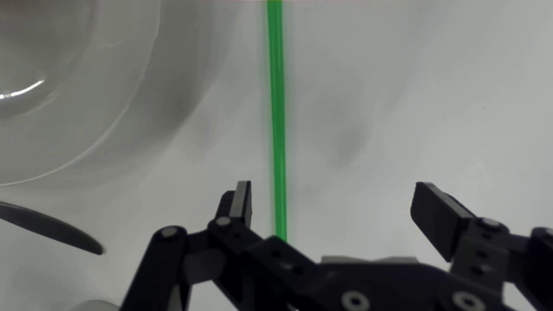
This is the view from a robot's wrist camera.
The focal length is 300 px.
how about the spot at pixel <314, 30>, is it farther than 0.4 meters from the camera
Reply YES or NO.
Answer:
NO
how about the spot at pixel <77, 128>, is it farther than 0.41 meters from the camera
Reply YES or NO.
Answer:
NO
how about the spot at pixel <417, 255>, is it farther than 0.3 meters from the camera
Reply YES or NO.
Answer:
NO
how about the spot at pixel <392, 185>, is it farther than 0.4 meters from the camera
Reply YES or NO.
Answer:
NO
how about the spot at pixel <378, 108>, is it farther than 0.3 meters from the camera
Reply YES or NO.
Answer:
NO
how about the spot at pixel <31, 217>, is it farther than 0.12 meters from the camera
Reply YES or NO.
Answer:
YES
